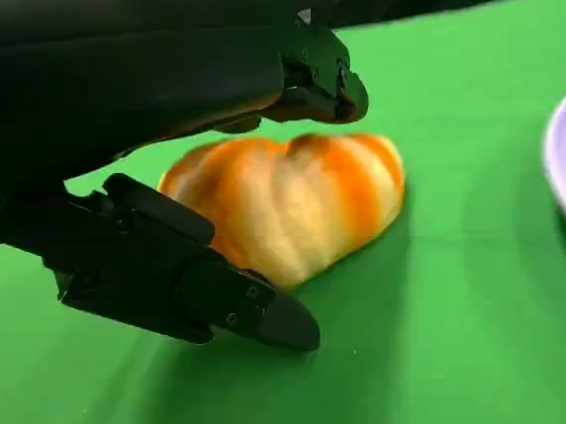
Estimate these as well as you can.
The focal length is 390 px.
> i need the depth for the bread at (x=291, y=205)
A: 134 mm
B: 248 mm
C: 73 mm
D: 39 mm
A
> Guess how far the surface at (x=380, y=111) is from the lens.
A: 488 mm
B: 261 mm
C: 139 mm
B
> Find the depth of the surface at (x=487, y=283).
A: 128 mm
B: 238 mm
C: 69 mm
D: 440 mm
A
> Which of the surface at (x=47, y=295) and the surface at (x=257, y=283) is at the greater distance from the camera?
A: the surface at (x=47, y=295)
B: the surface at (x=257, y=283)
A
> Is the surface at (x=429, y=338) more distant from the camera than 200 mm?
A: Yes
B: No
B
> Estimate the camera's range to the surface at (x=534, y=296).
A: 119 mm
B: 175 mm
A
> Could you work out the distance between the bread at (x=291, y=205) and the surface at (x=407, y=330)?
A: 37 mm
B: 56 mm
B
